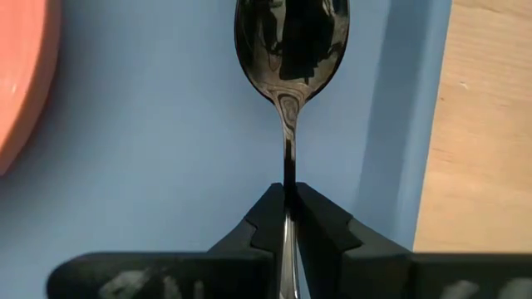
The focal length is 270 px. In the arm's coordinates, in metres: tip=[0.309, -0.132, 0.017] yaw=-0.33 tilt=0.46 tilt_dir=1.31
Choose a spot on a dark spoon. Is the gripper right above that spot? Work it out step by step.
Dark spoon: at (291, 41)
Where the gripper would land: (286, 190)
Offset right in the picture ≈ 0.000 m
Offset up in the picture ≈ 0.054 m
Picture right, in the arm's axes = (cos(yaw), sin(yaw)) = (cos(-0.33), sin(-0.33)) = (0.946, -0.324)
Picture up, in the arm's axes = (-sin(yaw), cos(yaw)) = (0.324, 0.946)
Move = offset right * picture right + offset up * picture up = 0.000 * (0.946, -0.324) + 0.054 * (0.324, 0.946) = (0.017, 0.051) m
Target = tip + move = (0.309, -0.132) + (0.017, 0.051) = (0.326, -0.081) m
Length of the move = sqrt(0.017^2 + 0.051^2) = 0.054 m
Lined up (within 0.02 m)? 0.054 >= 0.02, so no
